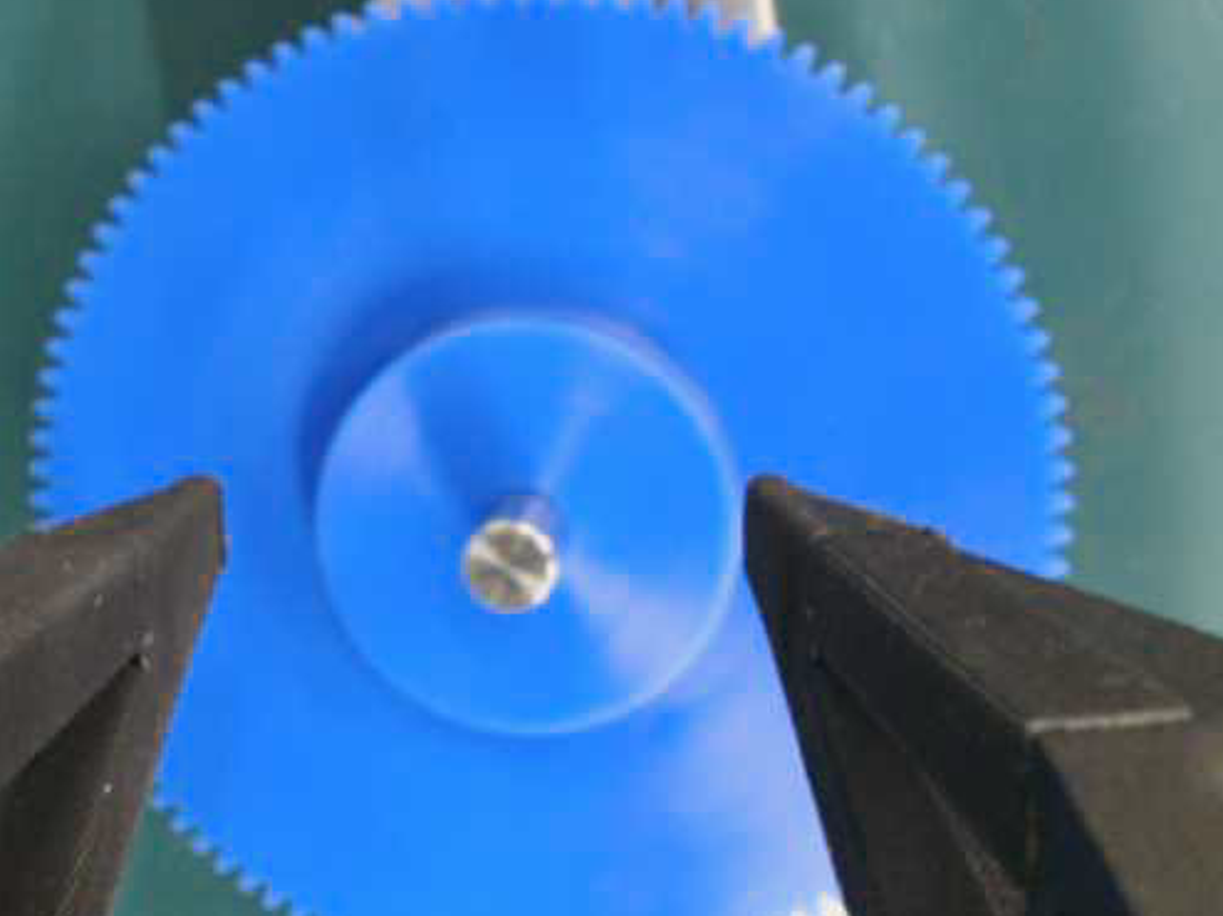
Can you tell how far the shaft is from the camera?
19.9 centimetres
Determine the physical width of the shaft.
1.2 centimetres
